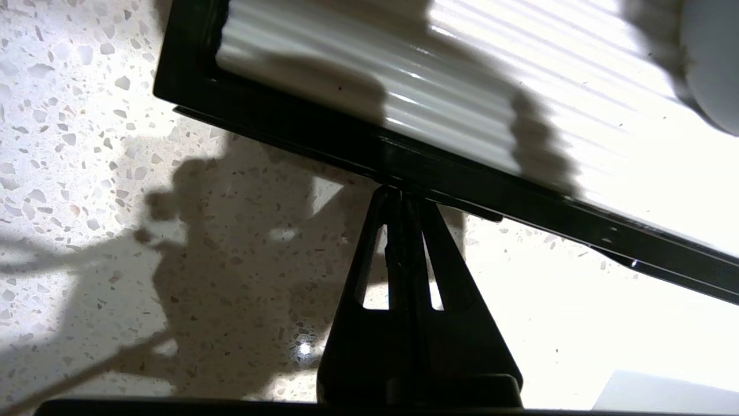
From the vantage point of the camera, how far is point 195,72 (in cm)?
10.4

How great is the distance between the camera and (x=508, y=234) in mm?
165

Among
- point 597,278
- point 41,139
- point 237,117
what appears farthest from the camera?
point 597,278

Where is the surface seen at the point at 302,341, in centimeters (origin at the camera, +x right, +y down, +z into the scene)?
(-3.0, 6.1, 17.5)

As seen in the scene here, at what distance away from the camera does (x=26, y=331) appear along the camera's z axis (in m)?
0.158

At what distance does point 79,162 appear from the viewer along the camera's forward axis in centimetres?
14.1

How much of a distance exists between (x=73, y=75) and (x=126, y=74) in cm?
1.8

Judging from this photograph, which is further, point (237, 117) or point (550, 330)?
point (550, 330)

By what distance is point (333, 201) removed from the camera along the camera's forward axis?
157mm

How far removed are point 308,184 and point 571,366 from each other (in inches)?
6.27

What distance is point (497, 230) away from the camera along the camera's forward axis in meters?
0.164

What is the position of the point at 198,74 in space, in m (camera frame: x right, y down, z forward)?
(-0.047, -0.038, 0.105)

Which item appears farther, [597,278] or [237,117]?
[597,278]

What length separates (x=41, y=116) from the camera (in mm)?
136

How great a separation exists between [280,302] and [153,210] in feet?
0.213

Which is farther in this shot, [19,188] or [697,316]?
[697,316]

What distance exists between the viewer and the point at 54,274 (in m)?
0.152

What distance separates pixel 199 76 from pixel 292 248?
0.079 m

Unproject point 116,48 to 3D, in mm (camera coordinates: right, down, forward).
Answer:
(-89, -58, 133)

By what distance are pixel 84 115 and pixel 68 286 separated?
71 millimetres

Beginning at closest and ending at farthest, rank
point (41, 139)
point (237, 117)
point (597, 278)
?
point (237, 117)
point (41, 139)
point (597, 278)

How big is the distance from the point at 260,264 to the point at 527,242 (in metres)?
0.118

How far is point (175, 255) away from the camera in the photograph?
156 mm
